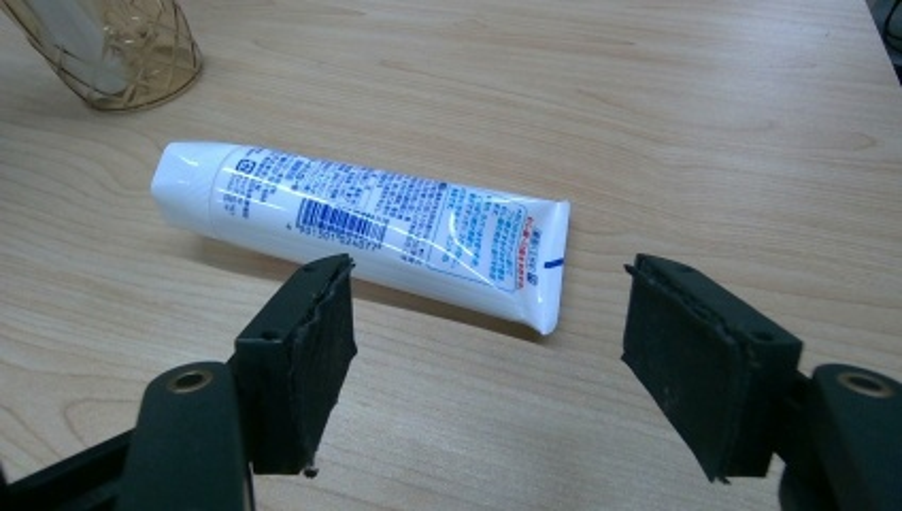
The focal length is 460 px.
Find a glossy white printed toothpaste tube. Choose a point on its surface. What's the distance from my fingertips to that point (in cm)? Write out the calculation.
Where the fingertips would meet: pixel (486, 282), depth ≈ 11.2 cm
Glossy white printed toothpaste tube: pixel (458, 243), depth ≈ 16.5 cm
Ahead = object depth - fingertip depth = 16.5 - 11.2 = 5.3 cm
Right of the fingertips ≈ -0.6 cm
Down from the fingertips ≈ -1.1 cm
Distance = sqrt(ahead^2 + right^2 + down^2) = sqrt(5.3^2 + (-0.6)^2 + (-1.1)^2) = 5.4 cm
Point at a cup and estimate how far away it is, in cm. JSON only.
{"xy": [118, 45], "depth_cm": 23.3}
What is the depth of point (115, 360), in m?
0.16
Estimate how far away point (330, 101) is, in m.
0.25
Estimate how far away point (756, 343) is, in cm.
6.6
